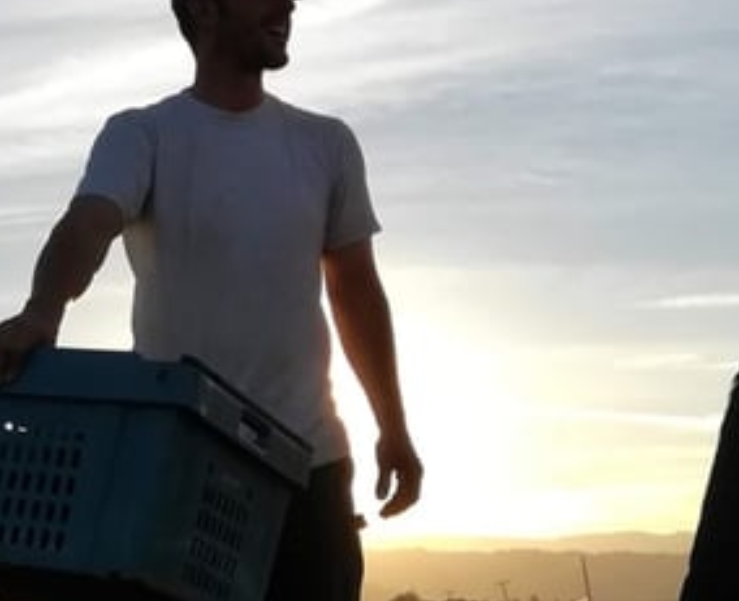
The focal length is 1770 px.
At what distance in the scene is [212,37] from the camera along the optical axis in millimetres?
4357

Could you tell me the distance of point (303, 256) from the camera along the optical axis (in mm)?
4295

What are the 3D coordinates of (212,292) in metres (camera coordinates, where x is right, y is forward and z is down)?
(-0.37, 4.16, -0.02)

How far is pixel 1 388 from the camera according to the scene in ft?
11.8

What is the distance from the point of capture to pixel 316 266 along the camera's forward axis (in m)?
4.35

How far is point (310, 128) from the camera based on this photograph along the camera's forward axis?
14.7 ft

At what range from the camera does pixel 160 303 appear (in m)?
4.22

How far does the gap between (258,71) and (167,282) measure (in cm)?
58

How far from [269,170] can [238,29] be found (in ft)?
1.16

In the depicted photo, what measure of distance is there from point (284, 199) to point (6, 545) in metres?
1.20

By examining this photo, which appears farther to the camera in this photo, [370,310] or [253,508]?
[370,310]

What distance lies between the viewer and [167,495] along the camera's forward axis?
3406 mm

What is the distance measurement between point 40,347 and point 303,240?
870 millimetres

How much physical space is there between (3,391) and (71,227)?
1.79 ft

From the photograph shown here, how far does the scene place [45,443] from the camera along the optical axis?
3.53 m

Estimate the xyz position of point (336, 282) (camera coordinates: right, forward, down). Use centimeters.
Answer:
(-8, 455, -5)

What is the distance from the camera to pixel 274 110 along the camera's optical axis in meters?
4.43

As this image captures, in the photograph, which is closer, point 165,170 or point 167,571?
point 167,571

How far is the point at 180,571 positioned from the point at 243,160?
3.87 ft

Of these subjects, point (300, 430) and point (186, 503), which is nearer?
point (186, 503)

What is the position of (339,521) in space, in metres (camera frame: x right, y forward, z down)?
(-0.07, 4.31, 0.54)
